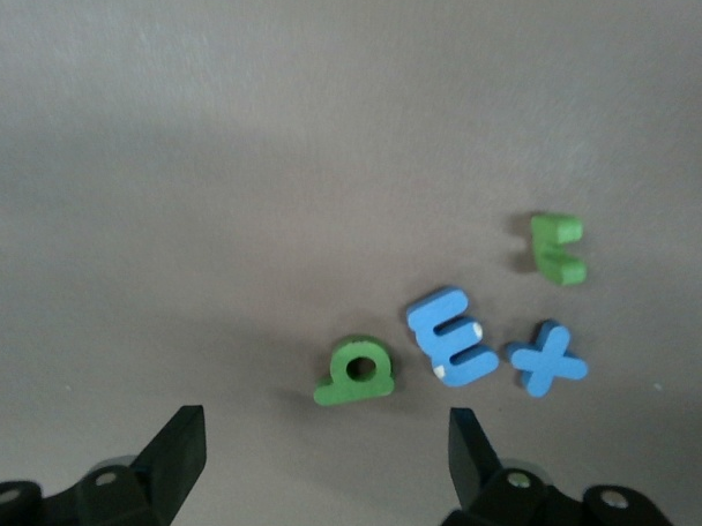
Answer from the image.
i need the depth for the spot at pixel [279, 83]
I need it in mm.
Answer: Approximately 161 millimeters
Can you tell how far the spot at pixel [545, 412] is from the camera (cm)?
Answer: Approximately 18.1 centimeters
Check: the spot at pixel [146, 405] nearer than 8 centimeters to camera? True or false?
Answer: False
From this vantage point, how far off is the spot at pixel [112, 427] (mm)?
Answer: Approximately 190 millimeters
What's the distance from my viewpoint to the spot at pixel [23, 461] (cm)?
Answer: Approximately 19.5 centimeters
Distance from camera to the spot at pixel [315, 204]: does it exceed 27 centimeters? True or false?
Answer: False
